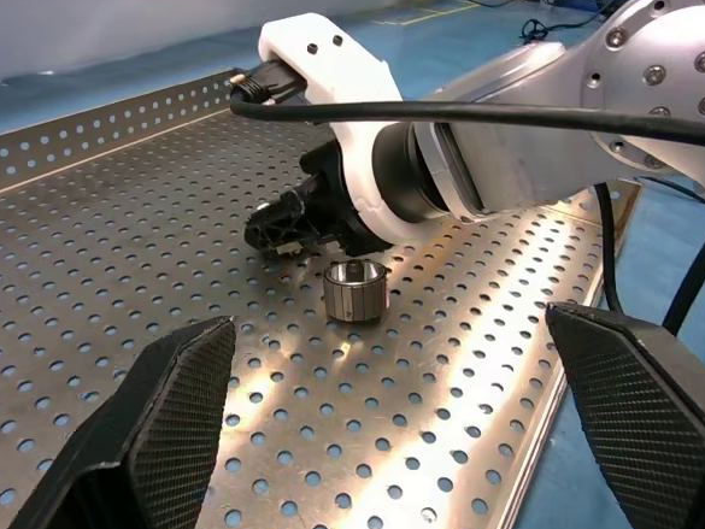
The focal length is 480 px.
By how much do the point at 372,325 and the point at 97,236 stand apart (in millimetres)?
189

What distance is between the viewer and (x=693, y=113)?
0.131 m

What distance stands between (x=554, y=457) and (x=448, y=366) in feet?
0.201

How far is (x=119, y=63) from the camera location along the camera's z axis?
1.831 feet

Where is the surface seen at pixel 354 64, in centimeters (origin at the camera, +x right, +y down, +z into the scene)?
(0.1, -8.5, 19.9)

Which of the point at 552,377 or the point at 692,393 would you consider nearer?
the point at 692,393

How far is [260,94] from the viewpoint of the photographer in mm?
186

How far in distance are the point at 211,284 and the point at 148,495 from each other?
0.219 meters

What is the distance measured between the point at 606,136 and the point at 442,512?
0.488 feet

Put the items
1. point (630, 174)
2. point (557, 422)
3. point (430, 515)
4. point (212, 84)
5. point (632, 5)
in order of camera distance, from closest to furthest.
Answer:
1. point (632, 5)
2. point (630, 174)
3. point (430, 515)
4. point (557, 422)
5. point (212, 84)

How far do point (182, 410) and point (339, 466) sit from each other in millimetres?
136

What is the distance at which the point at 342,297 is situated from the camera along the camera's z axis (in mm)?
247

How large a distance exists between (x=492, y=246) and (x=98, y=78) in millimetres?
466

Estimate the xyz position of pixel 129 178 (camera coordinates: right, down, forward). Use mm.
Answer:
(-172, -66, 361)

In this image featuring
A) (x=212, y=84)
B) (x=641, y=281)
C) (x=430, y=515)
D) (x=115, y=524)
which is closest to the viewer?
(x=115, y=524)

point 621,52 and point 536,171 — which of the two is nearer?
point 621,52

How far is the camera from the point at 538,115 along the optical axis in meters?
0.122

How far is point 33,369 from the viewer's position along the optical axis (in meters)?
0.222

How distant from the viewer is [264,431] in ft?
0.673

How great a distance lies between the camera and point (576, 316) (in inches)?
3.74

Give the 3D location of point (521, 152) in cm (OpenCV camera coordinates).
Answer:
(5.9, -4.0, 16.6)

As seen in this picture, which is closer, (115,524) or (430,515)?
(115,524)

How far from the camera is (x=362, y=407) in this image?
21.8 centimetres
